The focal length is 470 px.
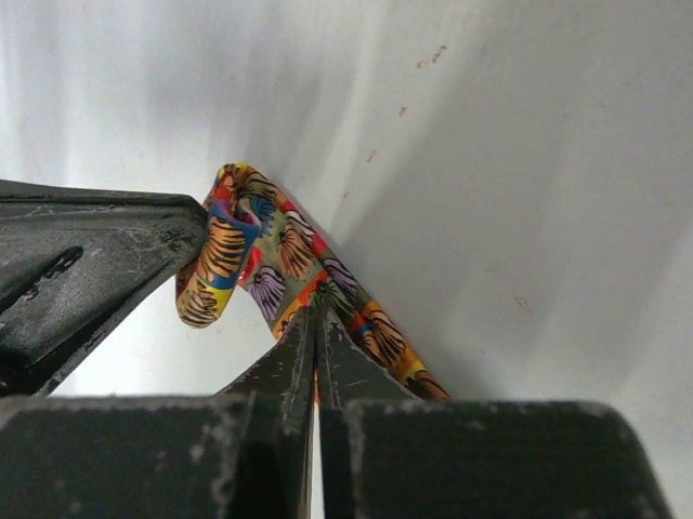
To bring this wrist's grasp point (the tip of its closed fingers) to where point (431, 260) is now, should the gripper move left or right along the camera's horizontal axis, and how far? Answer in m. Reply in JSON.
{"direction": "right", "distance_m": 0.034}

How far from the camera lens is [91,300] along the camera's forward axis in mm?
133

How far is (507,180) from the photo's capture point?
0.377 ft

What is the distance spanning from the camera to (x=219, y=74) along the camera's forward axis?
0.165m

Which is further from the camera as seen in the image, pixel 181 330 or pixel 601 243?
pixel 181 330

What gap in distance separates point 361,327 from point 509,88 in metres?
0.077

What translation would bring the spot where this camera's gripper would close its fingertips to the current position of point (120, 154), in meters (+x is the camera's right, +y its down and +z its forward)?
(-0.097, -0.068, 0.065)

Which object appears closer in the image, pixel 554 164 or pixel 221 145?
pixel 554 164

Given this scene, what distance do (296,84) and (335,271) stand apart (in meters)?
0.060

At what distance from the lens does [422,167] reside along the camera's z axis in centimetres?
12.7

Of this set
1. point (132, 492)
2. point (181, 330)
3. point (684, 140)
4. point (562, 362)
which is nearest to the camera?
point (132, 492)

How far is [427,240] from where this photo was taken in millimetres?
131

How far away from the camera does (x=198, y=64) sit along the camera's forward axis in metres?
0.170

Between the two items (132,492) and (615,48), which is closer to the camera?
(132,492)

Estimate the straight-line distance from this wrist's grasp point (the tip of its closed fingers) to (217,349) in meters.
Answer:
0.070

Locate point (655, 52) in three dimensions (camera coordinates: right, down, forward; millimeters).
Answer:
(60, -40, 94)

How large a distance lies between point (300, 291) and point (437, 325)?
0.046 m

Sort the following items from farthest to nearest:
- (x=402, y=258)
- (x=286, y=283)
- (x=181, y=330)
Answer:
(x=181, y=330) → (x=286, y=283) → (x=402, y=258)

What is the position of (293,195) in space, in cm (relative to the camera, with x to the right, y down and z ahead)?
(-1.8, -2.2, 15.5)

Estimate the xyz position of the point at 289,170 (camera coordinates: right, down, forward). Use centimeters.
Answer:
(-1.9, -3.0, 15.5)

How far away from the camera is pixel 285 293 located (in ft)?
0.516

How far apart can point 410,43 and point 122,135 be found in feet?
0.487

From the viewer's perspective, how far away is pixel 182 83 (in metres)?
0.177

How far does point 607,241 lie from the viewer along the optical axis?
4.14 inches

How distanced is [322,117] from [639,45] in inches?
3.18

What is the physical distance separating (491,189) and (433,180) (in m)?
0.016

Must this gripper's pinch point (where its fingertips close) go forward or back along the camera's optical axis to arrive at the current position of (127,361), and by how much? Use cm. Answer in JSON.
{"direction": "forward", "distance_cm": 10.2}
